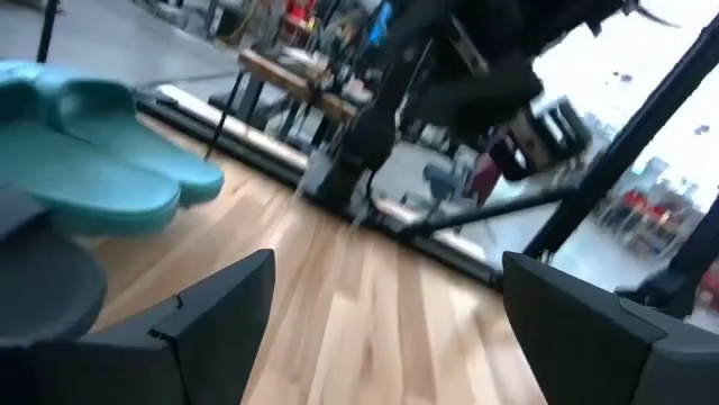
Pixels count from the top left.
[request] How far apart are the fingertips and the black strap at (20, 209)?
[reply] 9.2 inches
